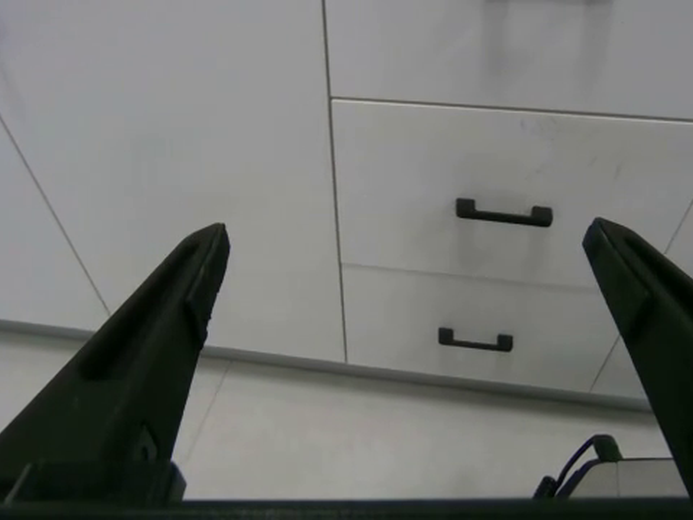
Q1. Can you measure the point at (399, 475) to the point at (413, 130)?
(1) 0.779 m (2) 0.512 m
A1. (2)

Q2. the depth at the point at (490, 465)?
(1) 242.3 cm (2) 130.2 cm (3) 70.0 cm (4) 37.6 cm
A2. (3)

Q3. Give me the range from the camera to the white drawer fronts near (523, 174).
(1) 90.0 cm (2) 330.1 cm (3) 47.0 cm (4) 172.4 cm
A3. (3)

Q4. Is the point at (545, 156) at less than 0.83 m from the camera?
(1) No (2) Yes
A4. (2)

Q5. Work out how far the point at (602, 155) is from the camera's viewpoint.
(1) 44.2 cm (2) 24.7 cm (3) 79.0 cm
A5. (1)

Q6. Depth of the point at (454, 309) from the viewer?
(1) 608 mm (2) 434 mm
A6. (1)

